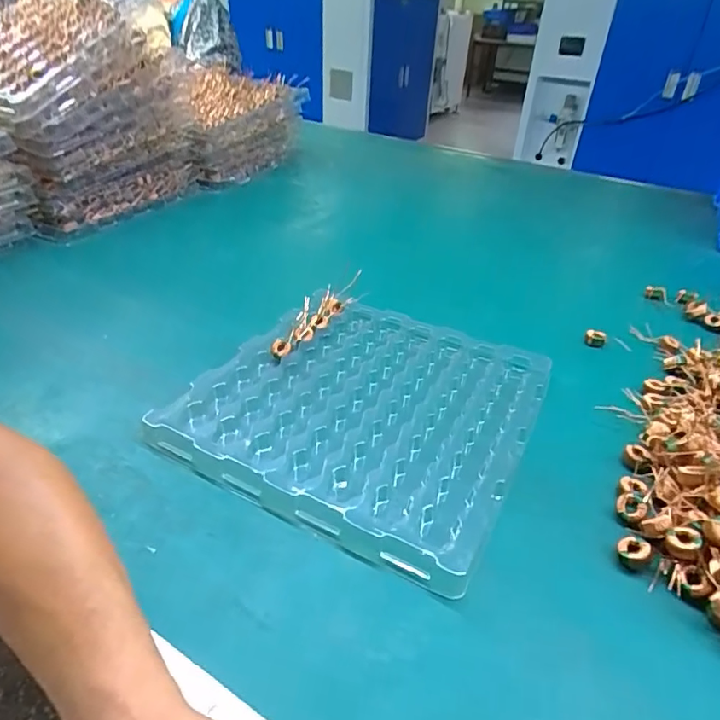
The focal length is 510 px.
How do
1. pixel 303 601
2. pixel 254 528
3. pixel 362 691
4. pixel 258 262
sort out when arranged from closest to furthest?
pixel 362 691 → pixel 303 601 → pixel 254 528 → pixel 258 262

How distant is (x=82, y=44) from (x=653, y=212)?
1059 mm

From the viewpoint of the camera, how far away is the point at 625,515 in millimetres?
383

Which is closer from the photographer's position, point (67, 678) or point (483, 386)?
point (67, 678)

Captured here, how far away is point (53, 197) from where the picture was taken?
2.380ft

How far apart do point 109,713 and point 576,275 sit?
1.250 meters

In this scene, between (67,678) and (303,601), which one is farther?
(303,601)

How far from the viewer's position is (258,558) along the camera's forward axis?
1.148 feet

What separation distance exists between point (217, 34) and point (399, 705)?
1.683 metres

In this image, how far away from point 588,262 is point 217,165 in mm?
863

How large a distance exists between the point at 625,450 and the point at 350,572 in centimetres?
26.4

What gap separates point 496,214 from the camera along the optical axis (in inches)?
46.61

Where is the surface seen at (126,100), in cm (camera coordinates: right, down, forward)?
(-35.3, -39.3, 76.4)

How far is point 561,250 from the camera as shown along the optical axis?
1.208m

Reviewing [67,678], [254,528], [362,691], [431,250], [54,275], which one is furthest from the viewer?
[431,250]

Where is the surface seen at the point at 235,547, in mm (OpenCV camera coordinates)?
(-88, 132, 356)

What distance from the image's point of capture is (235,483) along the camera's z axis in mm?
396

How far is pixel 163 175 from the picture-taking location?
0.875m

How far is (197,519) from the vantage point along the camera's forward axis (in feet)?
1.220

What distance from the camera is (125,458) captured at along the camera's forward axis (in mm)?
417

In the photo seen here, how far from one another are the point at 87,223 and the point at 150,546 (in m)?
0.594

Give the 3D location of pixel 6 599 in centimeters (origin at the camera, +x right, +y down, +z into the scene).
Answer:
(-18.1, 12.3, 25.9)

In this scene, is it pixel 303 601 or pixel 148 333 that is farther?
pixel 148 333
